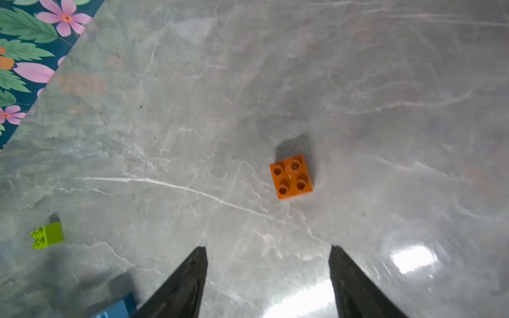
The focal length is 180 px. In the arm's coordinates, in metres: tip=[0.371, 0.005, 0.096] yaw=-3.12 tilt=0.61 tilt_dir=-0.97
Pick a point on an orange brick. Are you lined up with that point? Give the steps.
Orange brick: pixel (290, 175)
Where the gripper would land if it went straight down: (294, 213)
Gap right in the image ≈ 0.001 m
Gap up in the image ≈ 0.036 m
Image right, in the arm's axes = (cos(yaw), sin(yaw)) = (cos(-3.12), sin(-3.12)) = (-1.000, -0.022)
Image up, in the arm's axes = (-sin(yaw), cos(yaw)) = (0.022, -1.000)
Move = gap right × image right + gap up × image up = 0.001 × (-1.000, -0.022) + 0.036 × (0.022, -1.000) = (0.000, -0.036) m
Goal = tip + move = (0.371, 0.005) + (0.000, -0.036) = (0.371, -0.031) m
Distance to move = √(0.000² + (-0.036)²) = 0.036 m
Lined up (within 0.02 m)? 0.036 ≥ 0.02, so no
